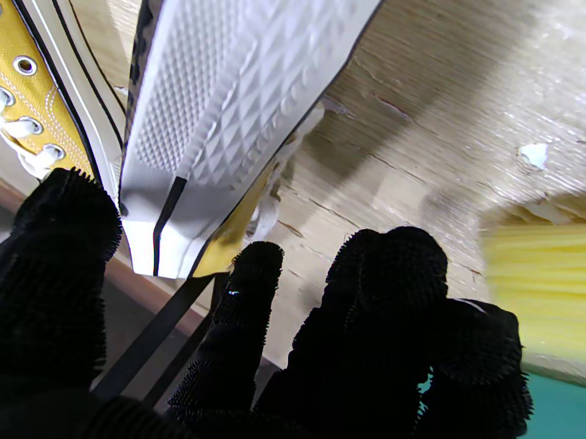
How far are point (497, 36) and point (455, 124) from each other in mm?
27

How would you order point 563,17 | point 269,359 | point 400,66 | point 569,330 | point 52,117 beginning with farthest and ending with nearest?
1. point 269,359
2. point 52,117
3. point 569,330
4. point 400,66
5. point 563,17

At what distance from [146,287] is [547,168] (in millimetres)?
483

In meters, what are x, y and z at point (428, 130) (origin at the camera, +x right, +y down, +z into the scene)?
(0.047, -0.031, 0.120)

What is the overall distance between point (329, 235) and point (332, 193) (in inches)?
1.27

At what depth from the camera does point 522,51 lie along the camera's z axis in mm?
93

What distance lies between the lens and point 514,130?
0.107 meters

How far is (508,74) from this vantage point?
9.8cm

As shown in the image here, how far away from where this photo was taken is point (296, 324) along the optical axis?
0.304 meters

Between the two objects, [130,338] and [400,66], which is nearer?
[400,66]

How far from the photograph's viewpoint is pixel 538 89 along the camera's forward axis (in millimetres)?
97

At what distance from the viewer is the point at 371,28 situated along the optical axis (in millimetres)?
106

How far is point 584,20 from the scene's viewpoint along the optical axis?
8.3 cm

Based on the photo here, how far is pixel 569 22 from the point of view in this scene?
0.278 feet

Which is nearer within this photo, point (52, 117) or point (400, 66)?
point (400, 66)

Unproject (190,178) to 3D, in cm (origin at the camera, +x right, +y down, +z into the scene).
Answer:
(-2.4, -0.9, 7.5)

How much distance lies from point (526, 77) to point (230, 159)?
0.085 m

